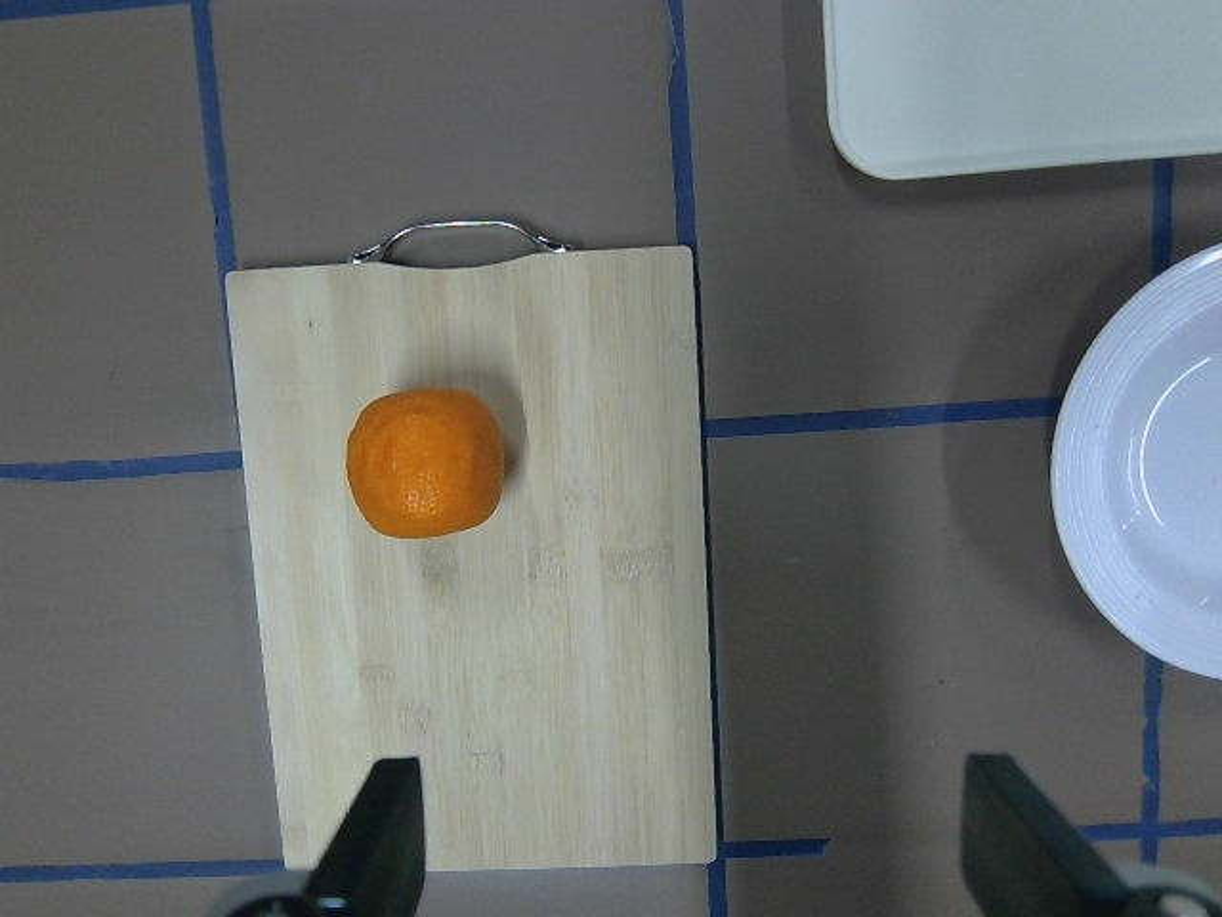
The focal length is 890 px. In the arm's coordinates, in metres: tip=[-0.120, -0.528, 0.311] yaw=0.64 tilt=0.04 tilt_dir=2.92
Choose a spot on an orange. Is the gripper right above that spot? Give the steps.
Orange: at (426, 447)
Where the gripper would land: (661, 525)
Error right in the picture ≈ -0.104 m
Error up in the picture ≈ 0.046 m
Picture right, in the arm's axes = (cos(yaw), sin(yaw)) = (cos(0.64), sin(0.64)) = (0.802, 0.597)
Picture up, in the arm's axes = (-sin(yaw), cos(yaw)) = (-0.597, 0.802)
Move = error right * picture right + error up * picture up = -0.104 * (0.802, 0.597) + 0.046 * (-0.597, 0.802) = (-0.111, -0.025) m
New position = tip + move = (-0.120, -0.528) + (-0.111, -0.025) = (-0.231, -0.553) m
Distance to move = sqrt((-0.111)^2 + (-0.025)^2) = 0.114 m
Lined up (within 0.02 m)? 0.114 >= 0.02, so no
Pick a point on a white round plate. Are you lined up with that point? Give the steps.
White round plate: at (1138, 425)
Where the gripper would land: (661, 525)
Error right in the picture ≈ 0.242 m
Error up in the picture ≈ 0.048 m
Picture right, in the arm's axes = (cos(yaw), sin(yaw)) = (cos(0.64), sin(0.64)) = (0.802, 0.597)
Picture up, in the arm's axes = (-sin(yaw), cos(yaw)) = (-0.597, 0.802)
Move = error right * picture right + error up * picture up = 0.242 * (0.802, 0.597) + 0.048 * (-0.597, 0.802) = (0.165, 0.183) m
New position = tip + move = (-0.120, -0.528) + (0.165, 0.183) = (0.045, -0.345) m
Distance to move = sqrt(0.165^2 + 0.183^2) = 0.246 m
Lined up (within 0.02 m)? 0.246 >= 0.02, so no
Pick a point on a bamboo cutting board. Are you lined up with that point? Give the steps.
Bamboo cutting board: at (524, 650)
Where the gripper would land: (661, 525)
Error right in the picture ≈ -0.073 m
Error up in the picture ≈ -0.066 m
Picture right, in the arm's axes = (cos(yaw), sin(yaw)) = (cos(0.64), sin(0.64)) = (0.802, 0.597)
Picture up, in the arm's axes = (-sin(yaw), cos(yaw)) = (-0.597, 0.802)
Move = error right * picture right + error up * picture up = -0.073 * (0.802, 0.597) + (-0.066) * (-0.597, 0.802) = (-0.019, -0.097) m
New position = tip + move = (-0.120, -0.528) + (-0.019, -0.097) = (-0.139, -0.625) m
Distance to move = sqrt((-0.019)^2 + (-0.097)^2) = 0.099 m
Lined up (within 0.02 m)? 0.099 >= 0.02, so no
